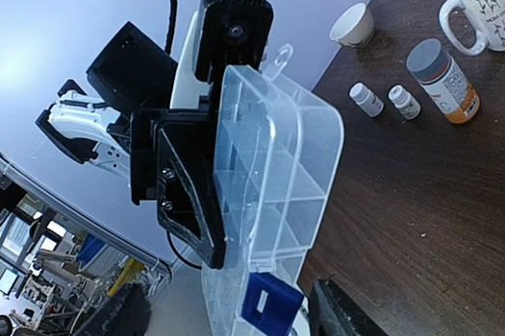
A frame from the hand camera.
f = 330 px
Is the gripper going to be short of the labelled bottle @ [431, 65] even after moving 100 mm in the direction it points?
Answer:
Yep.
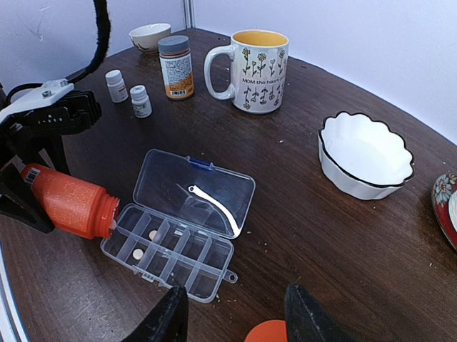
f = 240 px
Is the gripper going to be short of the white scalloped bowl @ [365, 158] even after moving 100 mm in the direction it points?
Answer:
Yep.
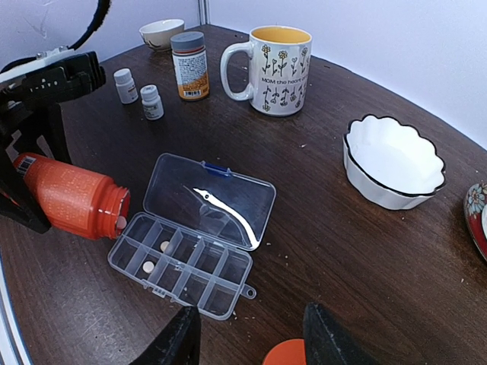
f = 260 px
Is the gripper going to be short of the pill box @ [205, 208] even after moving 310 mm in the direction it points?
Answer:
Nope.
